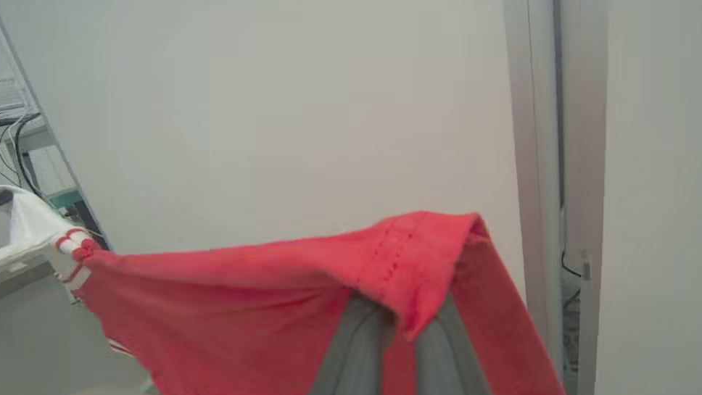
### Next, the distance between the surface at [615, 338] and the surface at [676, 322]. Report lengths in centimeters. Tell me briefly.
The straight-line distance between the surface at [615, 338] and the surface at [676, 322] is 5.1 centimetres.

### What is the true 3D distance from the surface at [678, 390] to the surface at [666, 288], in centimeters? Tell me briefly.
Between the surface at [678, 390] and the surface at [666, 288], the distance is 9.9 centimetres.

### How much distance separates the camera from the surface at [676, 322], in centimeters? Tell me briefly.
The surface at [676, 322] lies at roughly 26.0 centimetres from the camera.

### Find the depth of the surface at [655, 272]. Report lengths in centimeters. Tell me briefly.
Relative to the camera, the surface at [655, 272] sits at a depth of 26.3 centimetres.

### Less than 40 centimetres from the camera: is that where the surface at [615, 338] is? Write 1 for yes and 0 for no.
1

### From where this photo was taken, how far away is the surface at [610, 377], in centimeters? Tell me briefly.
The range from the camera to the surface at [610, 377] is 30.0 centimetres.

